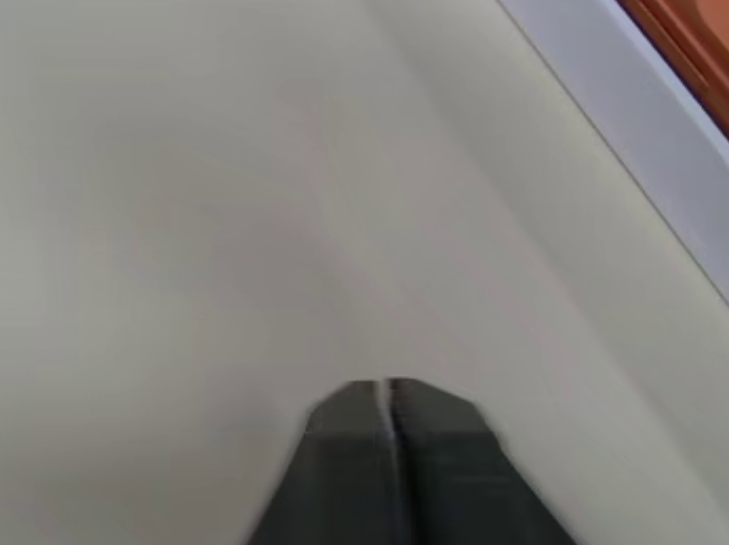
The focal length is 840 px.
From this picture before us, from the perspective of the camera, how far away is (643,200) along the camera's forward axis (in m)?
0.134

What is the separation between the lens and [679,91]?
0.122m

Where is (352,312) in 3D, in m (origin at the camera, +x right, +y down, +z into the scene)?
(-0.002, 0.006, 0.122)

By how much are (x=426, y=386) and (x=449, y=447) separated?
16 millimetres

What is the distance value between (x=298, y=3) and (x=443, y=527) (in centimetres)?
10.0

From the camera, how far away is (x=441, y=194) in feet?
0.429

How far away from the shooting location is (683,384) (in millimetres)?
125

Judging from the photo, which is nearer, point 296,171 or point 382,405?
point 382,405

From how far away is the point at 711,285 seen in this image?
0.131 metres

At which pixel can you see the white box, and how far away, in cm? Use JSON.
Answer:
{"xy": [727, 224], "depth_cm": 12.4}

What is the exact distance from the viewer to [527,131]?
136mm

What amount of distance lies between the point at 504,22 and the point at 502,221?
0.119ft

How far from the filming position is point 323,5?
0.141m

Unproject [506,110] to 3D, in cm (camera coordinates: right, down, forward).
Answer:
(2.3, -2.6, 13.7)

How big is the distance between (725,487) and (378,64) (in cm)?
8.4

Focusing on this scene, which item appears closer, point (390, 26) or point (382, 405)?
point (382, 405)

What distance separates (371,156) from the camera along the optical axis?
132mm
